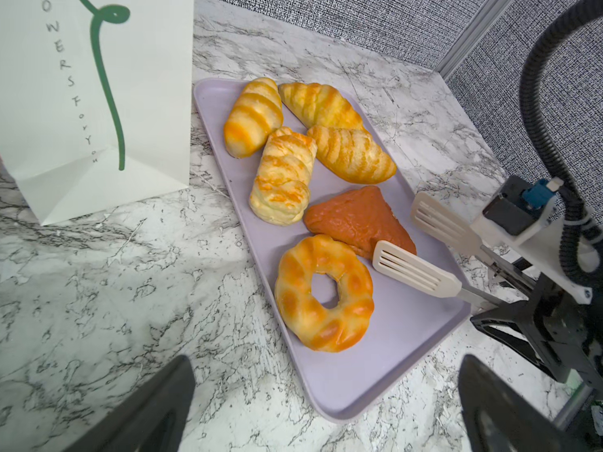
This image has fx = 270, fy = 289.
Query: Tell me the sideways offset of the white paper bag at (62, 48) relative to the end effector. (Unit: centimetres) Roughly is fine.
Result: I'd say 13 centimetres to the left.
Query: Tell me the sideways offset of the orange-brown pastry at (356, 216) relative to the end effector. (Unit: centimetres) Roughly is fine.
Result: I'd say 4 centimetres to the right.
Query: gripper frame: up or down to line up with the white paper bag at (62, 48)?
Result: It's up.
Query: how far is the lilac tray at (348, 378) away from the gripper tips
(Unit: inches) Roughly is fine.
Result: That's about 7 inches.
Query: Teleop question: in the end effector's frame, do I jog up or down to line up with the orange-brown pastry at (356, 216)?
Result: Shift down.
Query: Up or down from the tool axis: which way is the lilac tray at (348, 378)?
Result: It's down.
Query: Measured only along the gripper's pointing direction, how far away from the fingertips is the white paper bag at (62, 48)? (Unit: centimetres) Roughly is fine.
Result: About 10 centimetres, forward only.
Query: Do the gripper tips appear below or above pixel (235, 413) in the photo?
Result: In the photo, the gripper tips are above pixel (235, 413).
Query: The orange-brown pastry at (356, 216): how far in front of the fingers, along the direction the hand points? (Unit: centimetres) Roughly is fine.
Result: Approx. 21 centimetres.
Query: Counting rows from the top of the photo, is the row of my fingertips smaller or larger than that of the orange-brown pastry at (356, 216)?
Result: The row number is larger for the fingertips.
